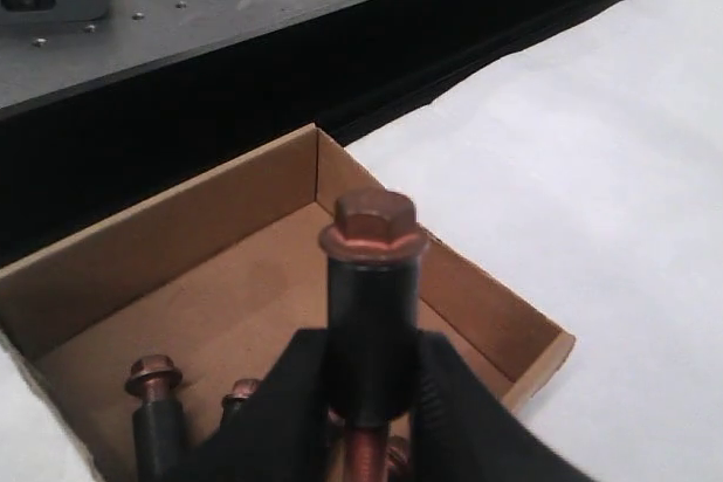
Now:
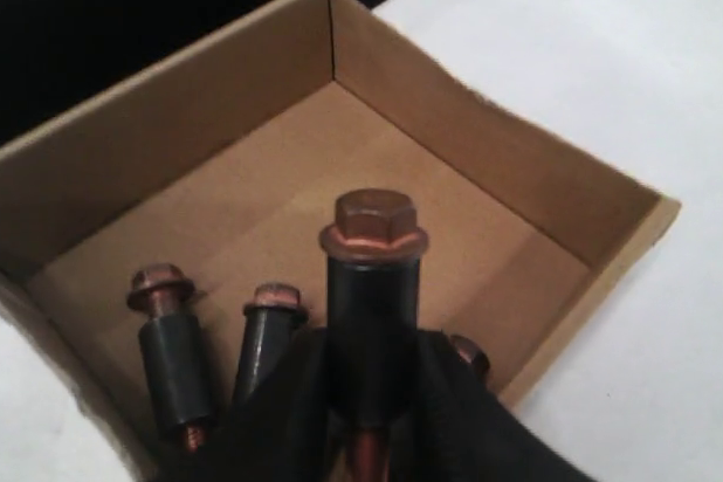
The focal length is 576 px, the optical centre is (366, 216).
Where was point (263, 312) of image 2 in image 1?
[239, 404]
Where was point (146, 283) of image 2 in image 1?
[144, 371]
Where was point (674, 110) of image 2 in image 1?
[591, 249]
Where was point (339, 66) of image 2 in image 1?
[321, 191]
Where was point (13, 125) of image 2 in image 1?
[37, 221]
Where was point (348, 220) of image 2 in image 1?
moved
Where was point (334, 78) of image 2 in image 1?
[315, 200]
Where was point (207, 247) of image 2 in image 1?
[194, 340]
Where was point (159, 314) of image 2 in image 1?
[152, 399]
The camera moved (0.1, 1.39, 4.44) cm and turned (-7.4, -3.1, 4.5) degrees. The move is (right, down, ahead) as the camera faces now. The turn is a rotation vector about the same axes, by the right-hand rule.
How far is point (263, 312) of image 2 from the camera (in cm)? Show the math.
Match in image 1: (239, 404)
Lens distortion: small
Without the rotation = (239, 404) rotated by (7.4, 3.1, -4.5) degrees = (287, 331)
Shift in x = 287 - 263 = 24 px
Pixels from centre = 287 - 366 = -79 px
Depth = (focal length * move right - pixels from centre * move ahead) / shift = (576 * 0.1 - (-79) * 4.44) / 24 = (57.6 - (-350.76)) / 24 = 408.36 / 24 = 17.0 cm
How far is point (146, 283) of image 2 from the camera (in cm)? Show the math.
Match in image 1: (144, 371)
Lens distortion: small
Without the rotation = (144, 371) rotated by (7.4, 3.1, -4.5) degrees = (194, 306)
Shift in x = 194 - 146 = 48 px
Pixels from centre = 194 - 366 = -172 px
Depth = (focal length * move right - pixels from centre * move ahead) / shift = (576 * 0.1 - (-172) * 4.44) / 48 = (57.6 - (-763.68)) / 48 = 821.28 / 48 = 17.1 cm
